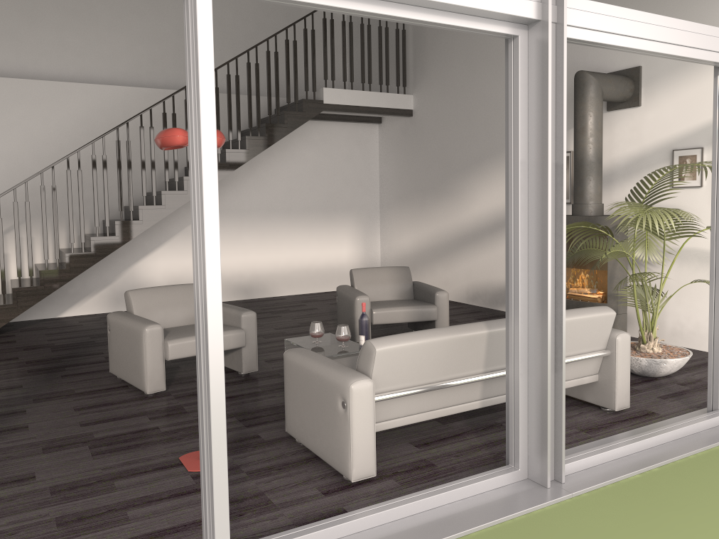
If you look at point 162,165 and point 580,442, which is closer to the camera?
point 580,442

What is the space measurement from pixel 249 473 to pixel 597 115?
4.55 meters

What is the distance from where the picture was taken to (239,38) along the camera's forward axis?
9.99 m

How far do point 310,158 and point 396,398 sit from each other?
692cm

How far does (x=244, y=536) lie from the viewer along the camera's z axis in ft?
8.87

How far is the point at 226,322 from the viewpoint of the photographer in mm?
5281

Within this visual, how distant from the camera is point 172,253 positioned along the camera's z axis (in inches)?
345

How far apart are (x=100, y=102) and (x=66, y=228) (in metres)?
1.69

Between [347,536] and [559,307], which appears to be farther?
[559,307]

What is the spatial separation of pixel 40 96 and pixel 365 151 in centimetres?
474

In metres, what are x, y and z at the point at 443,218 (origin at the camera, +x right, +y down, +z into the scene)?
(1.20, -0.73, 8.92)

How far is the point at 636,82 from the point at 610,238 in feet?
5.32

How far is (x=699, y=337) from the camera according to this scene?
5.76 m

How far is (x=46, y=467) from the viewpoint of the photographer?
3445 mm

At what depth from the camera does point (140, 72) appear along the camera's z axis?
929cm

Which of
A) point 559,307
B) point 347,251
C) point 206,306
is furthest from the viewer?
point 347,251

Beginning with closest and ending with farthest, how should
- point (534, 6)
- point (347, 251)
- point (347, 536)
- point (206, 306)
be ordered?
1. point (206, 306)
2. point (347, 536)
3. point (534, 6)
4. point (347, 251)

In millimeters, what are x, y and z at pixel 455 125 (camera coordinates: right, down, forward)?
(1316, -1971, 8536)

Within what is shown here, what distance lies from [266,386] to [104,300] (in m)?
4.43

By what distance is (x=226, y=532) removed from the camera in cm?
230

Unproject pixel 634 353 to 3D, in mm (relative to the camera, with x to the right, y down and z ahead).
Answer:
(2157, 657, 4974)

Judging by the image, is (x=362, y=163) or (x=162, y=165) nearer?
(x=162, y=165)

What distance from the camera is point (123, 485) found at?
3213 mm
